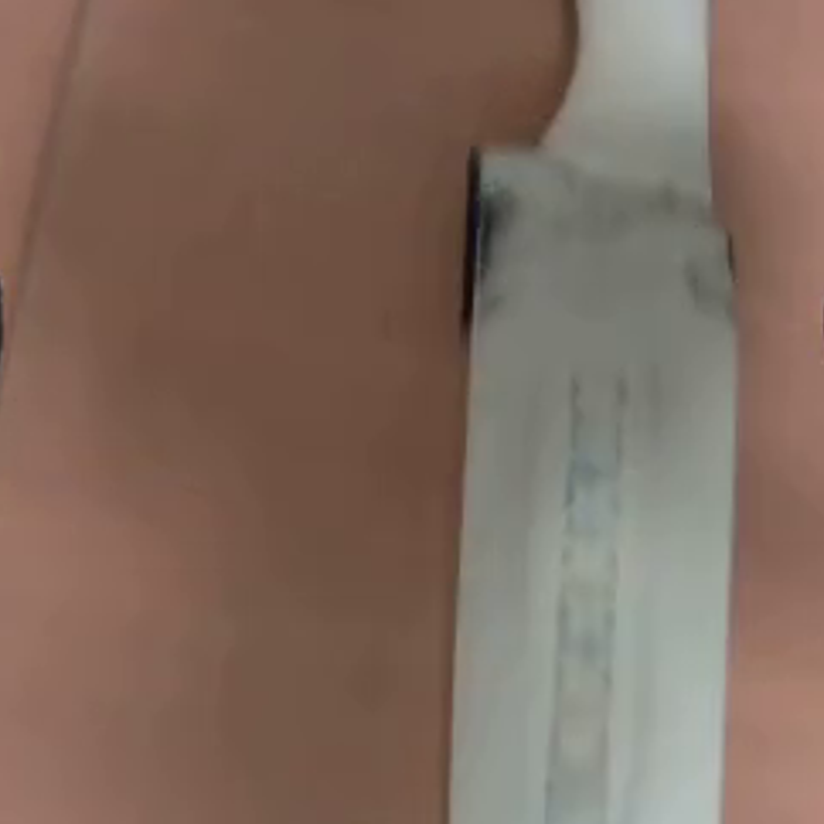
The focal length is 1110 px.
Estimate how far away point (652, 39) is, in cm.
20.8
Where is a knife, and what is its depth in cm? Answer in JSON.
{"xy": [600, 461], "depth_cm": 19.1}
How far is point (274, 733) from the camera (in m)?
0.194
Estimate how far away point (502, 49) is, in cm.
22.3
